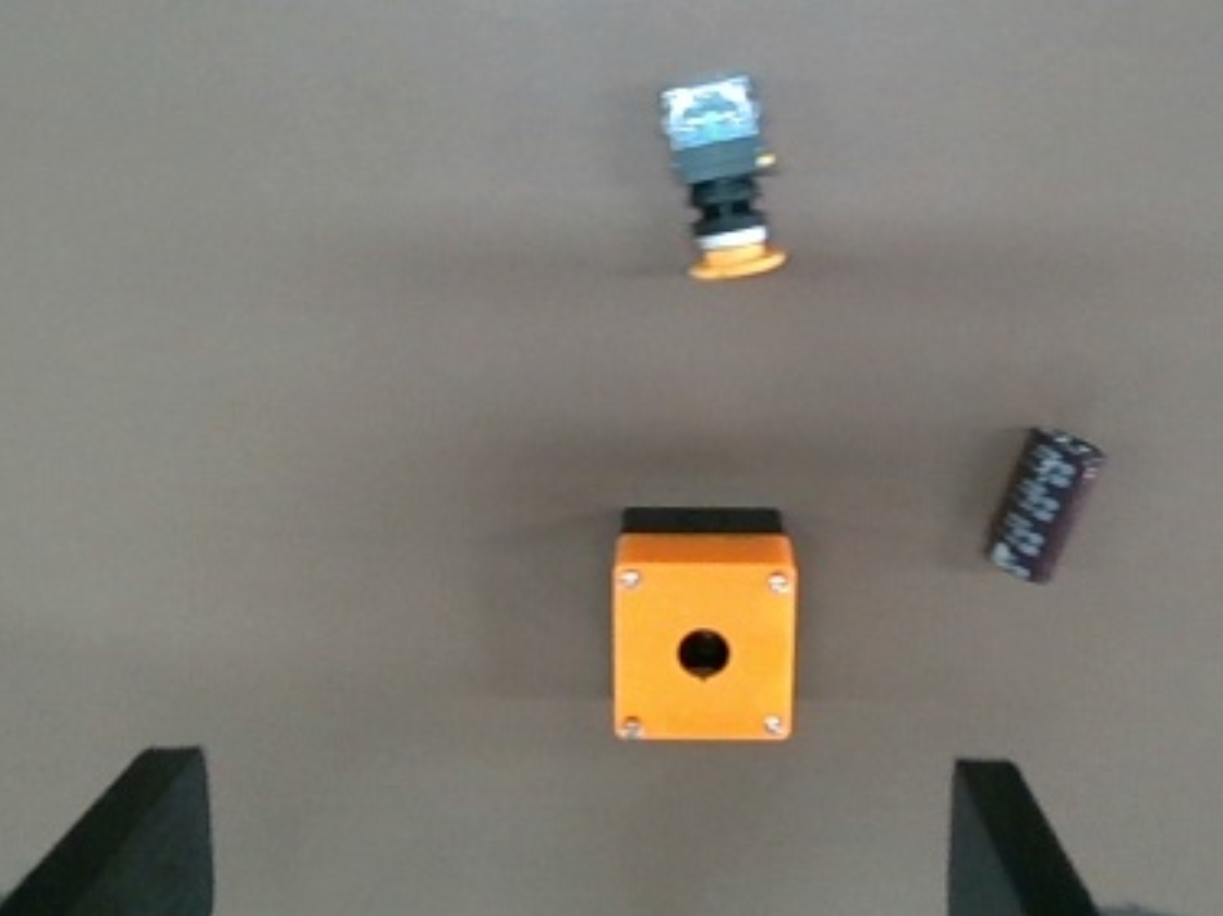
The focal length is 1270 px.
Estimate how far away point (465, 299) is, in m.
0.540
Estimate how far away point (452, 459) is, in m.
0.557
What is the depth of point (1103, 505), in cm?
56.0
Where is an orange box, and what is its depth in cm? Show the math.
Pixel: (707, 577)
Edge pixels: (701, 736), (706, 510)
Apparent size = √((706 − 701)² + (736 − 510)²) = 226 px
Actual size ≈ 9.3 cm
Depth = focal length × actual size ÷ apparent size = 1270 × 9.3 ÷ 226 = 52.3 cm
